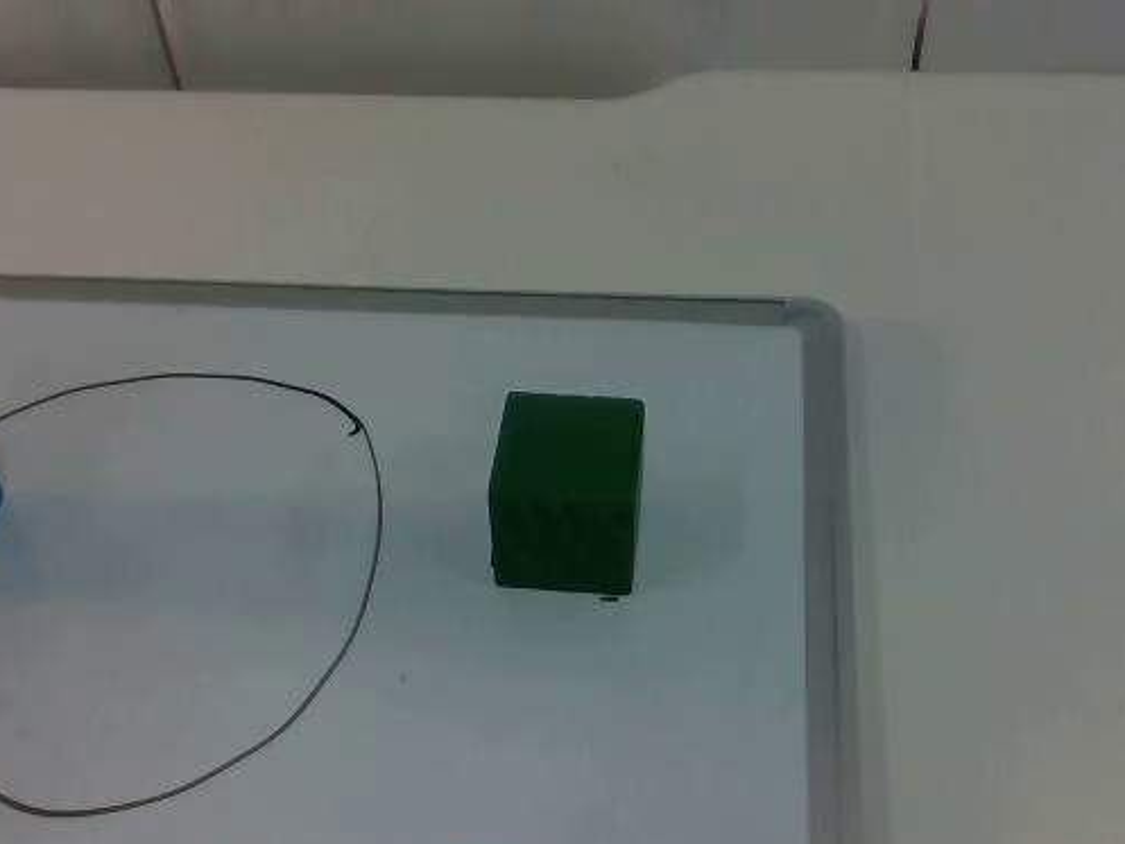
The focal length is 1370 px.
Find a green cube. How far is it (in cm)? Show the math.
Position in the image: (564, 485)
Opposite edges: (558, 588), (571, 396)
Size in pixels = √((571 - 558)² + (588 - 396)²) = 192 px
True size ≈ 6.7 cm
Depth = focal length × true size / size in pixels = 1370 × 6.7 / 192 = 47.8 cm
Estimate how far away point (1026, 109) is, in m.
0.686
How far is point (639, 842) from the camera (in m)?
0.420
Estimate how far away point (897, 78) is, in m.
0.710
